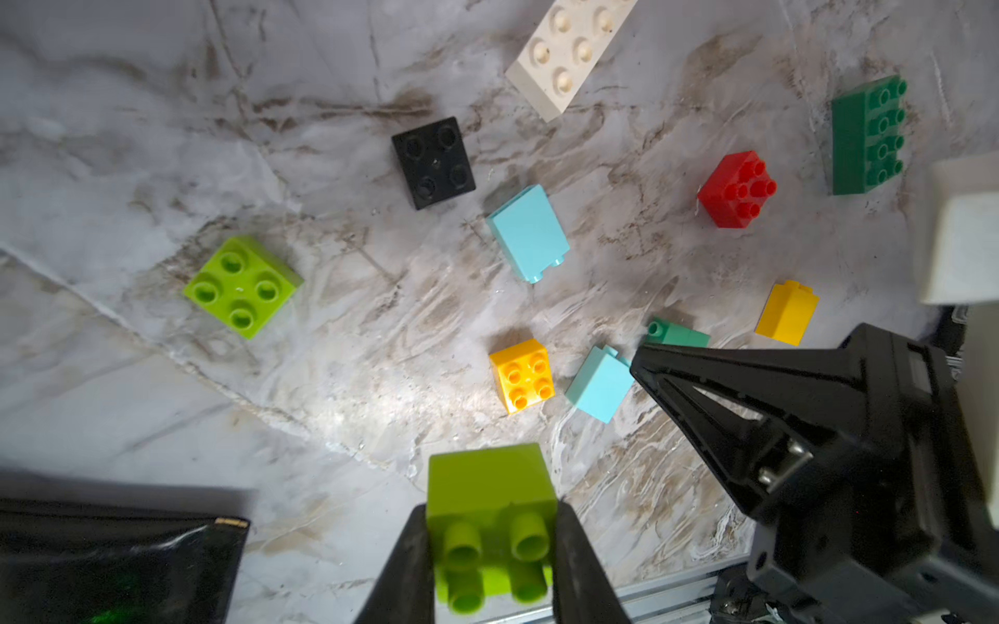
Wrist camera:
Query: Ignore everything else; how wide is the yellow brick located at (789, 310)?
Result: 3.5 cm.
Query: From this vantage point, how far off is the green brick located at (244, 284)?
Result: 15.4 cm.
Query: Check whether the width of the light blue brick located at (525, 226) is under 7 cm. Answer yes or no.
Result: Yes.
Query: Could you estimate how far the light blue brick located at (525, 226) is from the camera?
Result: 18.8 cm.
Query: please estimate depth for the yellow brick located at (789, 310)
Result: 26.4 cm.
